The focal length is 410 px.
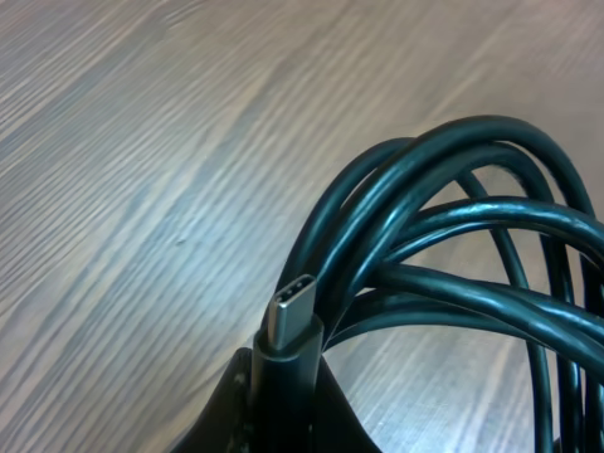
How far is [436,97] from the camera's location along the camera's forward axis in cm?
36.2

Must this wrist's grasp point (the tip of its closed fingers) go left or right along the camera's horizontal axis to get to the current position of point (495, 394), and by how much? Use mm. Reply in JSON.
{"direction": "right", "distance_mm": 149}

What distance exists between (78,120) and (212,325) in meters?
0.177

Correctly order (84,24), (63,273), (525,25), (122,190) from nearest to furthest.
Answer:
(63,273), (122,190), (84,24), (525,25)

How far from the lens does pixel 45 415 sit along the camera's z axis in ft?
0.802

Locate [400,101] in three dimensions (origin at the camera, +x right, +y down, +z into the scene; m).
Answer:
(0.084, -0.107, 0.353)

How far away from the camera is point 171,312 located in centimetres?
27.4

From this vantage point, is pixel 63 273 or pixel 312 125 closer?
pixel 63 273

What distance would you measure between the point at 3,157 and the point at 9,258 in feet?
0.235

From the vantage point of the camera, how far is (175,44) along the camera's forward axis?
0.321m

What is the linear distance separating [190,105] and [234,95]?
0.036 m

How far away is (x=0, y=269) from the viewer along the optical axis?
0.258 metres

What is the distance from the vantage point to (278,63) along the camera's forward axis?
0.337 meters

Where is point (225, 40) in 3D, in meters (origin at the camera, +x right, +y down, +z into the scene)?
(-0.062, -0.152, 0.332)

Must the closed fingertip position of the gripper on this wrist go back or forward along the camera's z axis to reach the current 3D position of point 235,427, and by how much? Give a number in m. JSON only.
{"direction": "back", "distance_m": 0.035}

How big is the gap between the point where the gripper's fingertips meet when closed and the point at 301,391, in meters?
0.026

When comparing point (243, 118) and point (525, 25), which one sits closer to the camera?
point (243, 118)

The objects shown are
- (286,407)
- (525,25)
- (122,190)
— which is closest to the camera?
(286,407)

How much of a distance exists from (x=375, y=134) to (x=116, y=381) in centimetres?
26.5

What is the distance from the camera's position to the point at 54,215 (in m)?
0.273

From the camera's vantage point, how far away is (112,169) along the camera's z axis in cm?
28.8

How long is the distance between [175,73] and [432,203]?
22.9 centimetres

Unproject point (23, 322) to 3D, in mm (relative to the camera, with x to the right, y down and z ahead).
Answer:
(-179, 62, 254)

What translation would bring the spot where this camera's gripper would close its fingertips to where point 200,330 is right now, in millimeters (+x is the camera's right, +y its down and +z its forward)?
(-65, 37, 181)

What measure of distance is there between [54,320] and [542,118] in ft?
1.421

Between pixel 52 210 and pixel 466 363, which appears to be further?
pixel 466 363

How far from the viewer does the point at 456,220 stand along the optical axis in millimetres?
93
